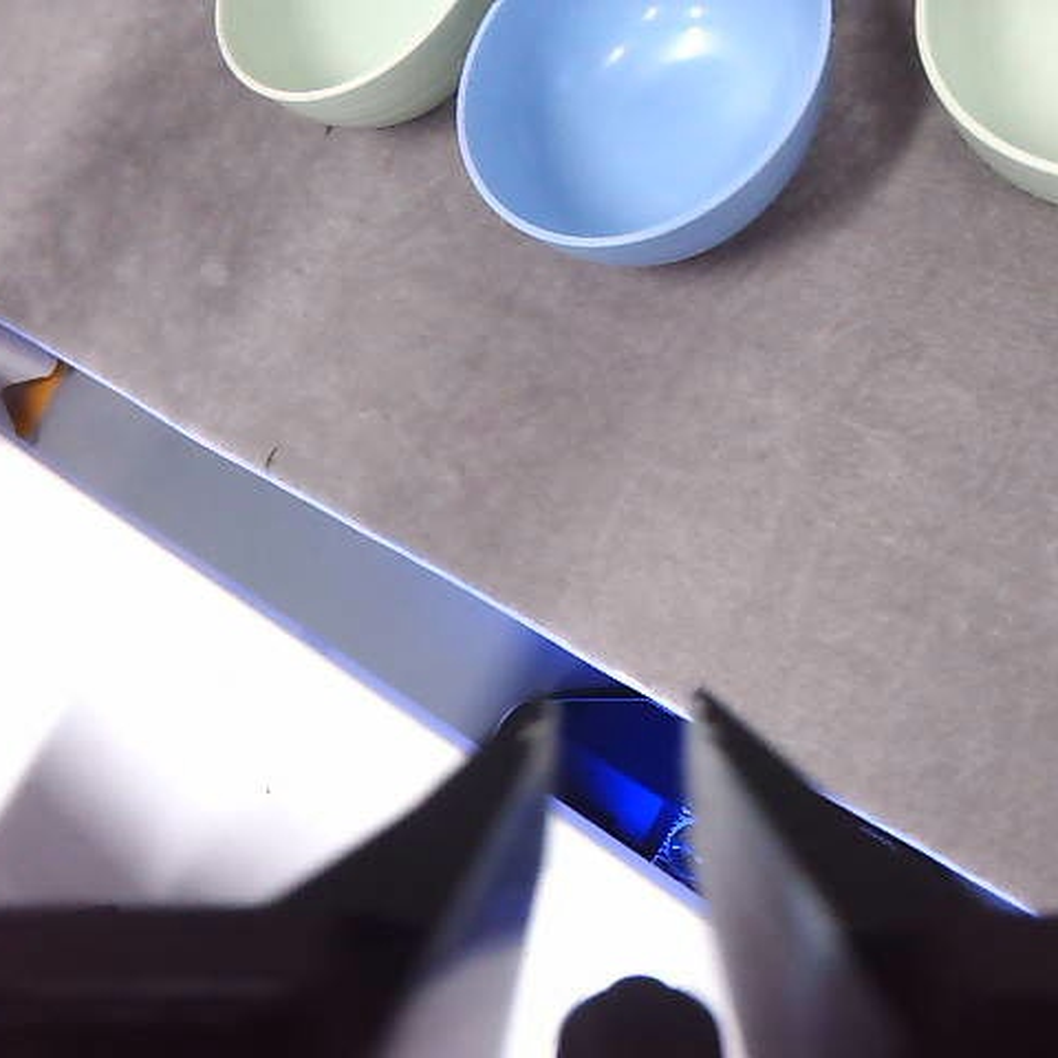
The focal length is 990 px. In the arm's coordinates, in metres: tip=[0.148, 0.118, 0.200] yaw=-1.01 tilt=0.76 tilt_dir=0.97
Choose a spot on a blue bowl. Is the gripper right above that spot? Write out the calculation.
Blue bowl: pixel (633, 131)
Where the gripper would land: (837, 798)
Offset right in the picture ≈ -0.063 m
Offset up in the picture ≈ 0.253 m
Picture right, in the arm's axes = (cos(yaw), sin(yaw)) = (cos(-1.01), sin(-1.01)) = (0.532, -0.847)
Picture up, in the arm's axes = (-sin(yaw), cos(yaw)) = (0.847, 0.532)
Move = offset right * picture right + offset up * picture up = -0.063 * (0.532, -0.847) + 0.253 * (0.847, 0.532) = (0.181, 0.188) m
Goal = tip + move = (0.148, 0.118) + (0.181, 0.188) = (0.329, 0.306) m
Length of the move = sqrt(0.181^2 + 0.188^2) = 0.261 m
Lined up (within 0.02 m)? 0.261 >= 0.02, so no
